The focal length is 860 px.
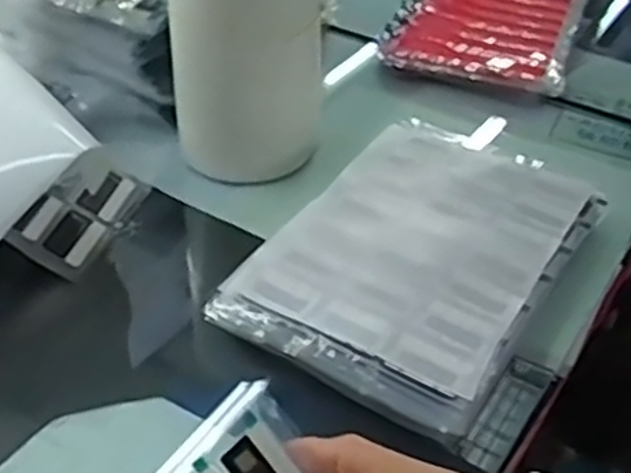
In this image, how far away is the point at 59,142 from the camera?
0.644 metres

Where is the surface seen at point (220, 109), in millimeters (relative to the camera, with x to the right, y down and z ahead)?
(-87, -117, 785)

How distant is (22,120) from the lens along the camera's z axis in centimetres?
65.9

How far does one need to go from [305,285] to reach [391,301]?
0.215ft

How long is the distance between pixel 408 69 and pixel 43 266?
1.617 feet

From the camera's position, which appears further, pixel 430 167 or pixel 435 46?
pixel 435 46

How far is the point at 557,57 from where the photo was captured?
1.040m

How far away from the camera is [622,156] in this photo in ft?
3.008

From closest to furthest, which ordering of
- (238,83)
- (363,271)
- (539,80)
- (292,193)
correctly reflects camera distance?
(363,271) < (238,83) < (292,193) < (539,80)

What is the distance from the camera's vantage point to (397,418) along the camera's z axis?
59.5cm

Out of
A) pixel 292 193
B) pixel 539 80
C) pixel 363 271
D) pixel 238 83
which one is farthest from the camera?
pixel 539 80

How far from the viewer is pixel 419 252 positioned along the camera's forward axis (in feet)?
2.271

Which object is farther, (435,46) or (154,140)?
(435,46)

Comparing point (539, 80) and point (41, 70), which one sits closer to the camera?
point (41, 70)

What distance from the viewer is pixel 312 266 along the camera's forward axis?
0.673 meters

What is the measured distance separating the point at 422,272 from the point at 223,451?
22.9 centimetres

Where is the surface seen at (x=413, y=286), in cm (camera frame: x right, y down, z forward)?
(7.5, 3.8, 65.6)

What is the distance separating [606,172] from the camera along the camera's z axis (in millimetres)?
864

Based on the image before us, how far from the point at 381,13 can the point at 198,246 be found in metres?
0.416

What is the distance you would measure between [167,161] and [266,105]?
0.110m

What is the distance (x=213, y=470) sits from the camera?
515 mm

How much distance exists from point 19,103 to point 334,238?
10.75 inches

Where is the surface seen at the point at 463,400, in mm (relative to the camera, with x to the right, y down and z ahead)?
(100, 111, 581)
